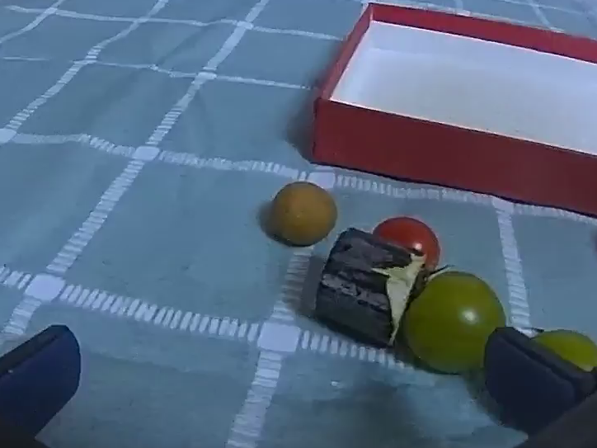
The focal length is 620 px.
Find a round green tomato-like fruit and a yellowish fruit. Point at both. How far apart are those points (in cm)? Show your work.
Round green tomato-like fruit: at (448, 324), depth ~ 18.6 cm
Yellowish fruit: at (302, 213), depth ~ 24.3 cm
Difference across the image ~ 5.6 cm
Depth difference = 24.3 - 18.6 = 5.7 cm
Total distance = sqrt(difference across the image**2 + depth difference**2) = sqrt(5.6**2 + 5.7**2) = 8.0 cm
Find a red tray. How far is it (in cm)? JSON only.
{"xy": [517, 112], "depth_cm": 36.8}
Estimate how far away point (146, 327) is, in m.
0.207
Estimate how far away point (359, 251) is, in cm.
20.1
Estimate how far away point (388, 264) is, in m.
0.197
